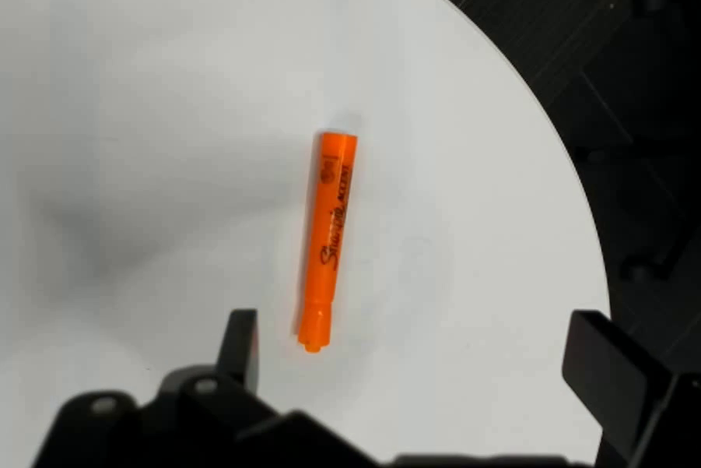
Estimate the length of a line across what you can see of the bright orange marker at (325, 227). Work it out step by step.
Actual size ≈ 12.1 cm
Edges: (309, 351), (339, 133)
Size in the image = √((339 - 309)² + (351 - 133)²) = 220 px
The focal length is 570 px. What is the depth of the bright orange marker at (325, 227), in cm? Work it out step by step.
Distance = focal length · actual size / size in the image = 570 · 12.1 / 220 = 31.4 cm
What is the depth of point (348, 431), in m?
0.355
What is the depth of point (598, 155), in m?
1.244
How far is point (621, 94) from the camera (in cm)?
125.2
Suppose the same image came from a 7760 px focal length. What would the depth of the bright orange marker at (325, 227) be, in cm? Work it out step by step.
Distance = focal length · actual size / size in the image = 7760 · 12.1 / 220 = 426.8 cm
